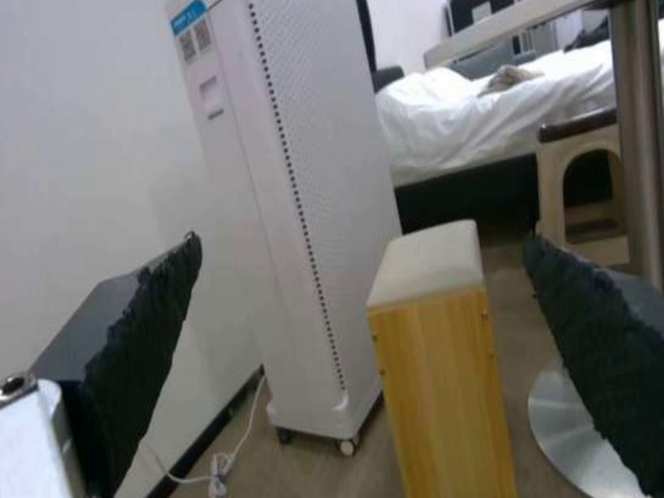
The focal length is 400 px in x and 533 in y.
How far off is the point at x=418, y=97 from whoever took this picture?
a. 117.6 cm
b. 206.5 cm
b
is the point at x=524, y=387 closer than 63 cm to the camera
a. No
b. Yes
a
Check if the point at x=649, y=54 is closer to camera than the point at x=124, y=55.
a. No
b. Yes
b
Who is nearer to the camera, the point at x=112, y=231 or the point at x=426, y=331?
a. the point at x=426, y=331
b. the point at x=112, y=231
a
How far from the camera would you say the point at x=61, y=209 is?
a. 108.3 cm
b. 75.1 cm
c. 52.0 cm
d. 36.1 cm
a
